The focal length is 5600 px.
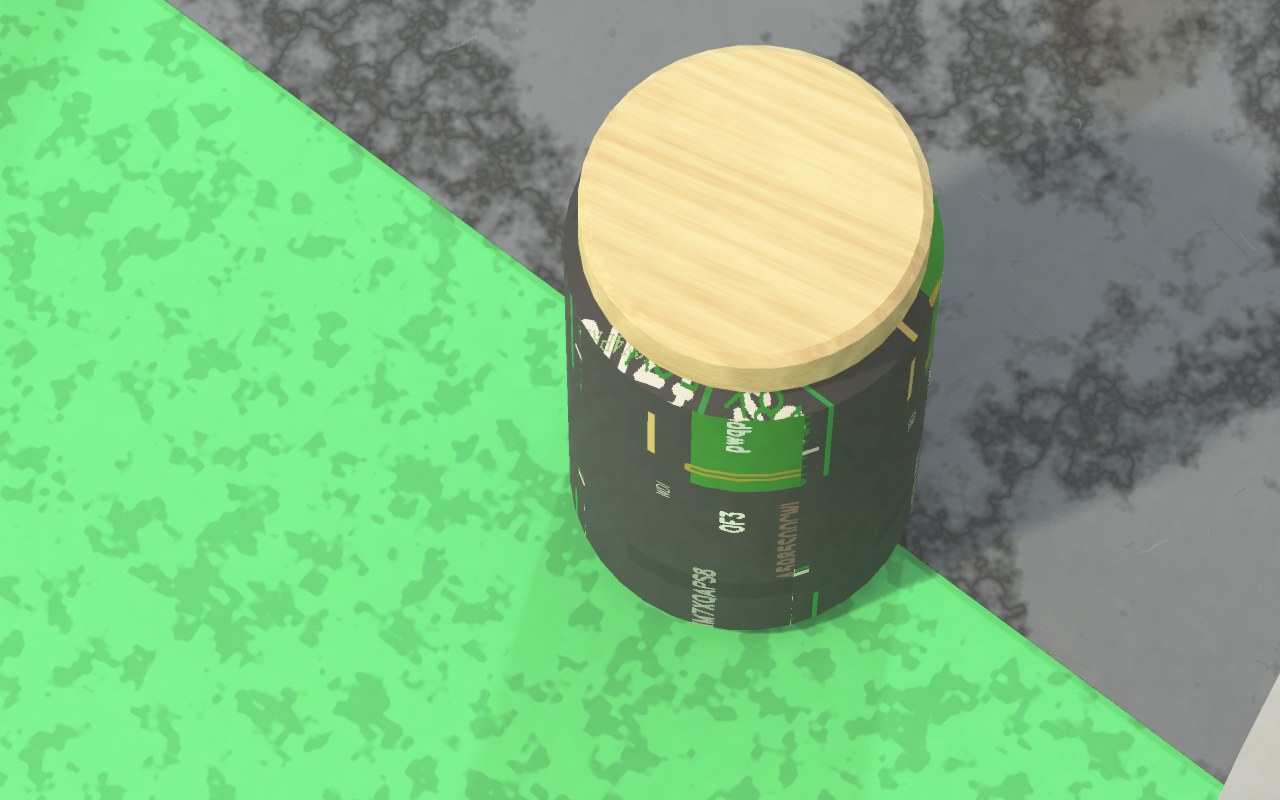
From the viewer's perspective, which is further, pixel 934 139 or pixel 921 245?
pixel 934 139

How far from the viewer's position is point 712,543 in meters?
1.106

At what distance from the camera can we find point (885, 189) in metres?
1.041

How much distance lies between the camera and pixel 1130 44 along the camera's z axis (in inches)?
47.53

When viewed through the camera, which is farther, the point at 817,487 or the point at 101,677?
the point at 101,677

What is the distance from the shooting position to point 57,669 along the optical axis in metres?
1.153

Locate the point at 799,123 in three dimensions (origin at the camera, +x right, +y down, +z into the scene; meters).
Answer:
(0.030, -0.052, 1.047)

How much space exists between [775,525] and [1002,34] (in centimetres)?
16.1

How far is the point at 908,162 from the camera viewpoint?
3.424 feet

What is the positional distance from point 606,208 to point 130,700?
177mm

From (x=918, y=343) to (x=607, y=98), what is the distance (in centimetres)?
16.6

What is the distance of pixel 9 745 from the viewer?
3.762 ft

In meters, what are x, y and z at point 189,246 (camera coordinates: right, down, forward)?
(-0.096, -0.033, 1.190)

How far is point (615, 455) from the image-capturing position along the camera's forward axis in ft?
3.580

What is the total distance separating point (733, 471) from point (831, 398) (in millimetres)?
32

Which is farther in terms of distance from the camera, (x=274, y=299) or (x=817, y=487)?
(x=274, y=299)

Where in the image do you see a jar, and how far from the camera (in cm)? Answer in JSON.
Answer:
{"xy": [749, 335], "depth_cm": 103.0}

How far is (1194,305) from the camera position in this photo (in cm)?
118.4
